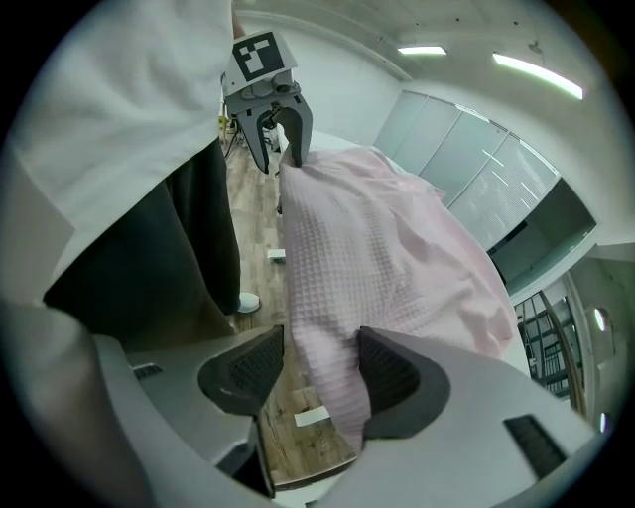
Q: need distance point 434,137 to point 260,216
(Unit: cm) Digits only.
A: 403.7
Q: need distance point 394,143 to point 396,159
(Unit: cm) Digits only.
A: 52.3
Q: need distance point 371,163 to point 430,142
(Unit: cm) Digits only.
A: 406.1
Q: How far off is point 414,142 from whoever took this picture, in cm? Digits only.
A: 279.1
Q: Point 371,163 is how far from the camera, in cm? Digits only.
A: 25.7
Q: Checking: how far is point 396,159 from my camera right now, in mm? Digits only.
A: 3362
